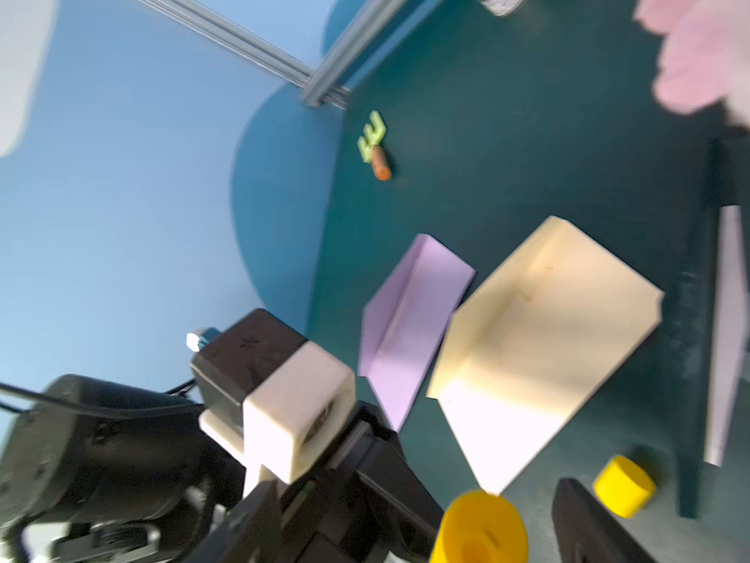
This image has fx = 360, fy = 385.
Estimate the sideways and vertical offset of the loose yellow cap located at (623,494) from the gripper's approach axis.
132 mm right, then 118 mm down.
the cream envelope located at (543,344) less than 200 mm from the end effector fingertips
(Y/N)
N.
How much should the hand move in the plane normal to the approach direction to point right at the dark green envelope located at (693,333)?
179 mm right, then 34 mm down.
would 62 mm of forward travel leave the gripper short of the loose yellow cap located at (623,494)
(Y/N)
Y.
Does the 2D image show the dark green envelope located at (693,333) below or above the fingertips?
Above.
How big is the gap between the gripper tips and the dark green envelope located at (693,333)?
~228 mm.
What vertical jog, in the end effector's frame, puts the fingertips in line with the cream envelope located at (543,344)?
85 mm down.
